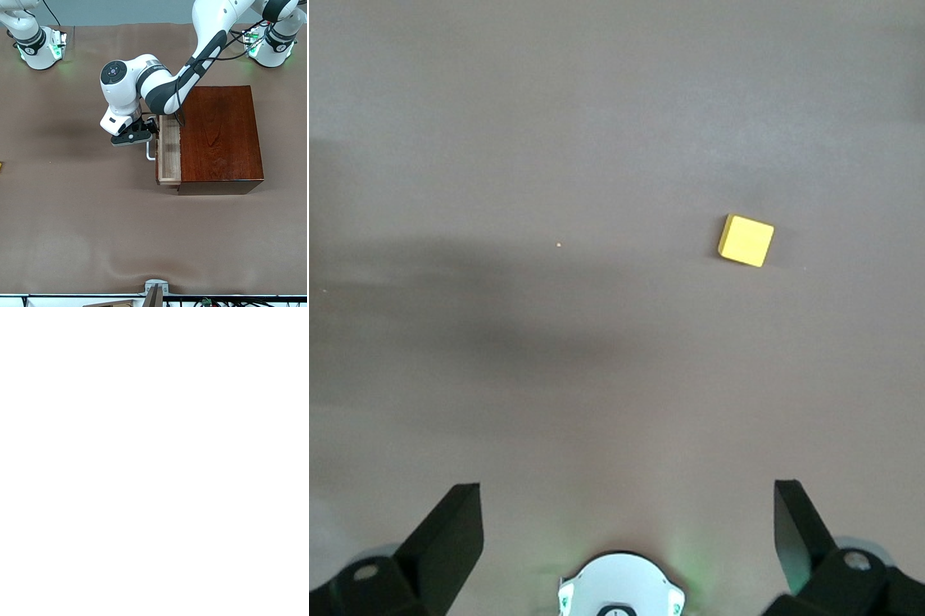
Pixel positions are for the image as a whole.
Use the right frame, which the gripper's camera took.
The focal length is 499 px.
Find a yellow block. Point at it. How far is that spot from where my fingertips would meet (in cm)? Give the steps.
Where the fingertips would meet: at (628, 491), depth ≈ 16.4 cm
Yellow block: at (745, 241), depth ≈ 57.7 cm
Forward = object depth − fingertip depth = 57.7 − 16.4 = 41.3 cm
Right of the fingertips ≈ 10.9 cm
Down from the fingertips ≈ -13.9 cm
Distance = √(forward² + right² + down²) = √(41.3² + 10.9² + (-13.9)²) = 44.9 cm
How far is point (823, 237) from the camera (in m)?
0.622
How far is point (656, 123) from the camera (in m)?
0.593
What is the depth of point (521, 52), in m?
0.576
